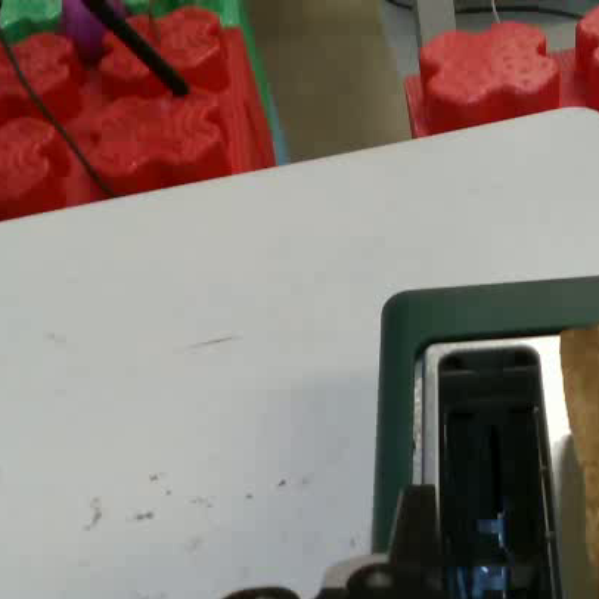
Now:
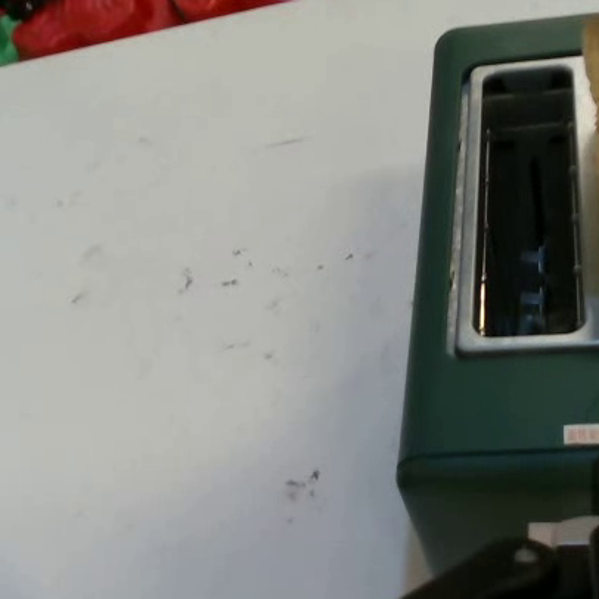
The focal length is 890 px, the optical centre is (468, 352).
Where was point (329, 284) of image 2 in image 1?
[259, 517]
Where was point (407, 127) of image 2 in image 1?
[346, 327]
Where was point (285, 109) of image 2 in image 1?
[213, 303]
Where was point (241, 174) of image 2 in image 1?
[162, 380]
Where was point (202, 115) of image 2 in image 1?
[121, 308]
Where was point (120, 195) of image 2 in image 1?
[23, 404]
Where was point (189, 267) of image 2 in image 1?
[98, 497]
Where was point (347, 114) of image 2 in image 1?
[281, 310]
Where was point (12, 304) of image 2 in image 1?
out of view
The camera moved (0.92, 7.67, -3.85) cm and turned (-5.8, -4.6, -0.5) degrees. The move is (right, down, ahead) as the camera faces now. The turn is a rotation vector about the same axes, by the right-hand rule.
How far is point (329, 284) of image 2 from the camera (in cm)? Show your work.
Same point in image 1: (259, 517)
Lens distortion: small
Corrected for the turn = (259, 517) rotated by (5.8, 4.6, 0.5) degrees = (334, 422)
Shift in y = 422 − 284 = 138 px
Pixels from centre = 422 − 352 = 70 px
Depth = (focal length × move down − pixels from centre × move ahead) / shift = (890 × 7.67 − 70 × (-3.85)) / 138 = (6826.3 − (-269.5)) / 138 = 7095.8 / 138 = 51.4 cm
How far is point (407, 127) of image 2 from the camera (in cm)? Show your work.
Same point in image 1: (346, 327)
Lens distortion: small
Corrected for the turn = (346, 327) rotated by (5.8, 4.6, 0.5) degrees = (418, 236)
Shift in y = 236 − 127 = 109 px
Pixels from centre = 236 − 352 = -116 px
Depth = (focal length × move down − pixels from centre × move ahead) / shift = (890 × 7.67 − (-116) × (-3.85)) / 109 = (6826.3 − 446.6) / 109 = 6379.7 / 109 = 58.5 cm
